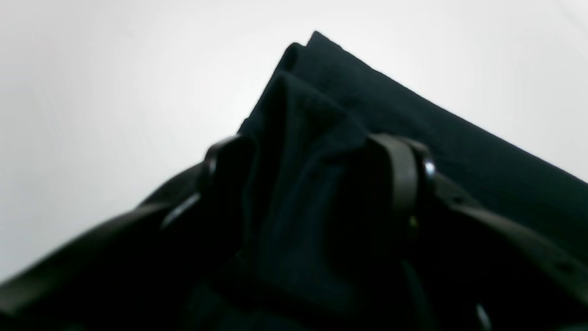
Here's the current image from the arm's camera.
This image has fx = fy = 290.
**Question:** I'm wondering how far the spot at <35, 59> is from the spot at <46, 127>. (Unit: cm) Round it. Digits only.
**Answer:** 3

**Question:** The spot at <86, 69> — depth, in cm? Round it. Digits only.
**Answer:** 15

**Question:** What is the depth value of the spot at <50, 99>, in cm? Round it. Digits only.
**Answer:** 14

**Question:** Give the depth of the spot at <58, 185> relative to the camera. (Unit: cm) Round it. Digits only.
**Answer:** 13

**Question:** Give me the range from the camera to the spot at <91, 92>. (Unit: cm) Round it. Digits only.
**Answer:** 14

**Question:** the depth at the spot at <80, 120>, in cm? Round it. Digits only.
**Answer:** 14

**Question:** If I'm looking through this camera, how far away is the spot at <46, 127>, in cm? Round it. Digits only.
**Answer:** 14

**Question:** depth of the spot at <35, 59>
(Unit: cm) Round it. Digits only.
**Answer:** 14

